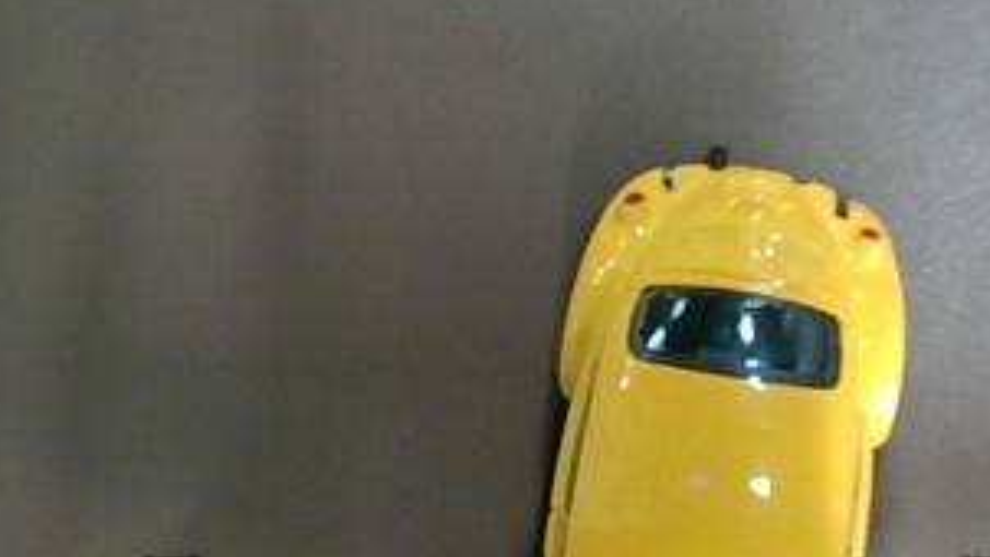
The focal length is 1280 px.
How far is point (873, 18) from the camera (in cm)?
18.6
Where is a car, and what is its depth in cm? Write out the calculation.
Position in the image: (732, 335)
Endpoints: (550, 503), (864, 547)
Size in the image = sqrt((864 - 550)^2 + (547 - 503)^2) = 317 px
Physical size ≈ 4.0 cm
Depth = focal length * physical size / size in the image = 1280 * 4.0 / 317 = 16.2 cm
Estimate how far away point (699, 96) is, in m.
0.187
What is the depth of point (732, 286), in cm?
16.0
